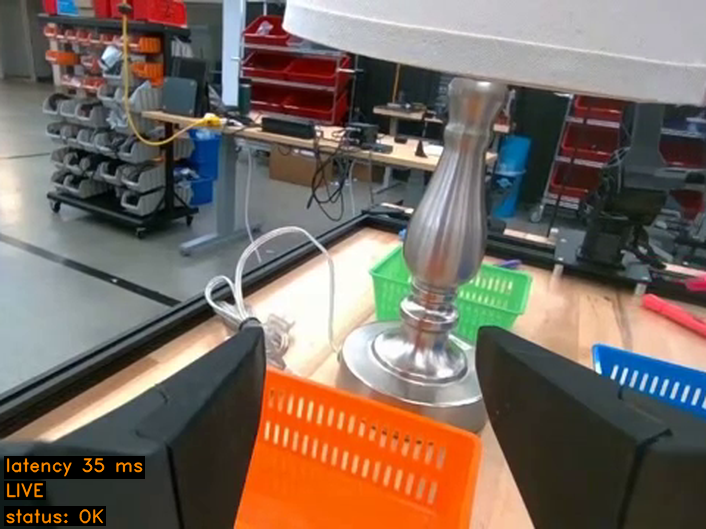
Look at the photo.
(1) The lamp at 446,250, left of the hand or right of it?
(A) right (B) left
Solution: A
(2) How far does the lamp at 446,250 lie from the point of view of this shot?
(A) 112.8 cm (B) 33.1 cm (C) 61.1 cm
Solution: B
